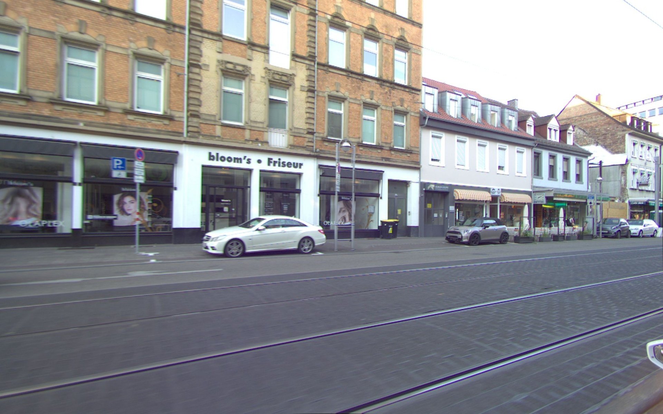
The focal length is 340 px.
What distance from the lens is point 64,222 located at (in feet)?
44.8

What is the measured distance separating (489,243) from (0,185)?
70.0 ft

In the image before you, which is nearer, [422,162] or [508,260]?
[508,260]

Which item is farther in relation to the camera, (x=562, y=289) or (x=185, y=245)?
(x=185, y=245)

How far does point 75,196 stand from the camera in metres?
12.8

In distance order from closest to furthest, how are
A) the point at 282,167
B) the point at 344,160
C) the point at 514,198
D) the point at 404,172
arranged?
the point at 282,167 < the point at 344,160 < the point at 404,172 < the point at 514,198

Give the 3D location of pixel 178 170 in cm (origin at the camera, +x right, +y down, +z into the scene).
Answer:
(-668, -161, 1454)

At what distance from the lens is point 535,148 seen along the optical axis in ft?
92.9

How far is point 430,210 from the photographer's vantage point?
22.7m

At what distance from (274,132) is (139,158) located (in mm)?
6455

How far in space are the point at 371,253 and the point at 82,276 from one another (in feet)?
29.5

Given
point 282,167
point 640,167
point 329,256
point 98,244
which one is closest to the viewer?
point 329,256

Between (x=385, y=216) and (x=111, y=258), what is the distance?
14.0 metres

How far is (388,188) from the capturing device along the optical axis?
824 inches

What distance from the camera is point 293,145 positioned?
55.5ft

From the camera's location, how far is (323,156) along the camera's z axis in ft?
59.0

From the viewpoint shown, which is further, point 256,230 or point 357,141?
point 357,141

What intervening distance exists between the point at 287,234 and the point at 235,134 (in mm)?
5835

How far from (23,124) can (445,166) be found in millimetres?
21408

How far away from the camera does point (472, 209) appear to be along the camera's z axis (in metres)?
27.4

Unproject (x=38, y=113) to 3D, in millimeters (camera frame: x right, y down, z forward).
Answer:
(-10580, -3298, 12173)

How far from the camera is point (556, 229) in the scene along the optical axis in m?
24.6

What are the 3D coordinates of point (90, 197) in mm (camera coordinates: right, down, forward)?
(-12761, -626, 17810)
